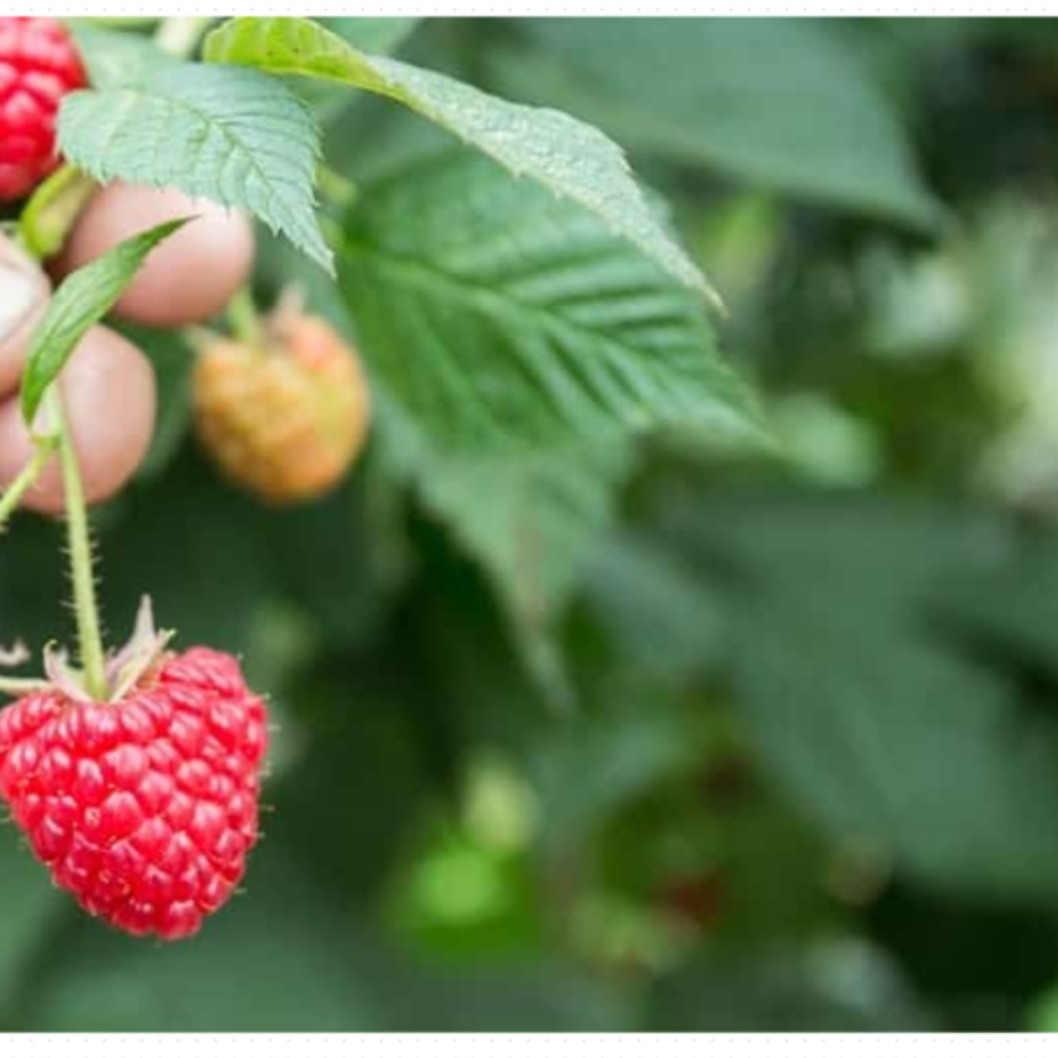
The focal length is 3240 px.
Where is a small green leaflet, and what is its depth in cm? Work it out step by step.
Position in the image: (476, 127)
Edges: (232, 18), (720, 301)
Size in pixels = sqrt((720 - 232)**2 + (301 - 18)**2) = 564 px
Physical size ~ 4.1 cm
Depth = focal length * physical size / size in pixels = 3240 * 4.1 / 564 = 23.6 cm
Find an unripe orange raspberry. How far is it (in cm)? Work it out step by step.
Position in the image: (283, 407)
Edges: (281, 503), (286, 308)
Size in pixels = sqrt((286 - 281)**2 + (503 - 308)**2) = 195 px
Physical size ~ 2.0 cm
Depth = focal length * physical size / size in pixels = 3240 * 2.0 / 195 = 33.2 cm
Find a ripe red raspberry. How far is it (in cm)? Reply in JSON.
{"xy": [140, 791], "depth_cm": 24.8}
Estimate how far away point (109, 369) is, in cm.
28.3
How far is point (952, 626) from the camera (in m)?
0.488
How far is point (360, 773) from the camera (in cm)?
47.2
